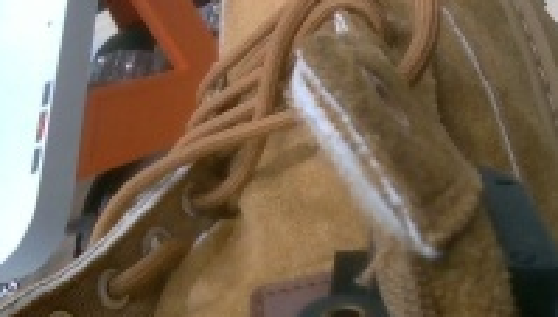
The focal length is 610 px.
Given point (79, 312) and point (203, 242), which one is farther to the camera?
point (203, 242)

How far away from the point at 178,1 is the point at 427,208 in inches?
9.31

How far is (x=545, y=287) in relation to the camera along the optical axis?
75 millimetres

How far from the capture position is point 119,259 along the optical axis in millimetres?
163

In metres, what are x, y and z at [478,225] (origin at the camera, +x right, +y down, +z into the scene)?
(0.027, 0.009, 0.078)

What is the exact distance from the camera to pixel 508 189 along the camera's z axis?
98 mm

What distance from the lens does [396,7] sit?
160mm

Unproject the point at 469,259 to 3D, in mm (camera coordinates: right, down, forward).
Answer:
(24, 13, 74)

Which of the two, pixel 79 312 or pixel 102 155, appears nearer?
pixel 79 312

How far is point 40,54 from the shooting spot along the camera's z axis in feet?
0.855

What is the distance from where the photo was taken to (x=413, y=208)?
3.04 inches

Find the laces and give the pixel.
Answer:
(276, 74)

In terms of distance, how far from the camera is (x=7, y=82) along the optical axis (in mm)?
273

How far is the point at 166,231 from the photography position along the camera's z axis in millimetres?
172

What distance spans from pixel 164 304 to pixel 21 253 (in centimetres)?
8.6

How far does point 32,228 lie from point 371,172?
178mm

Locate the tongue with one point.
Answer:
(225,295)
